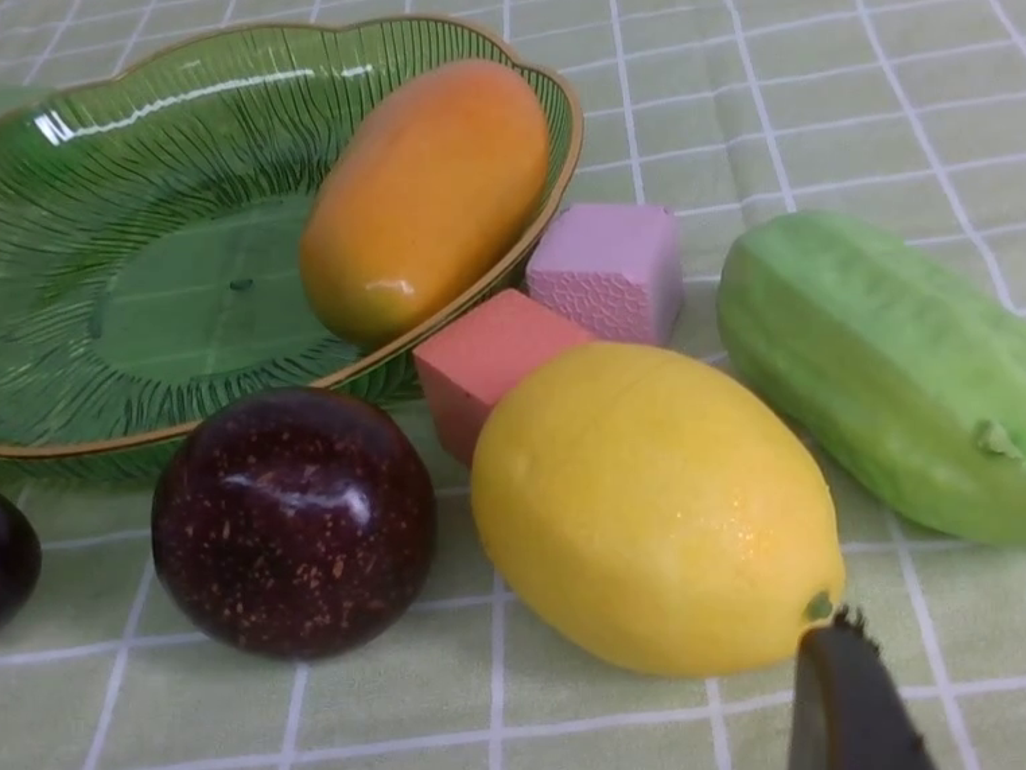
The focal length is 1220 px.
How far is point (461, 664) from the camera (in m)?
0.296
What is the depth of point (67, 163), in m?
0.475
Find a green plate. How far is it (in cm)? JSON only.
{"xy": [62, 306], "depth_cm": 44.4}
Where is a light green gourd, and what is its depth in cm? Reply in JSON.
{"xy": [924, 382], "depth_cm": 28.0}
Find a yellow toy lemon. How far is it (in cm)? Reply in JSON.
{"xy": [655, 517], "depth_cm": 25.2}
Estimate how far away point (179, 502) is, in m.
0.283
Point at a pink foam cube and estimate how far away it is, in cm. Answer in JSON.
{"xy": [607, 259], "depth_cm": 35.0}
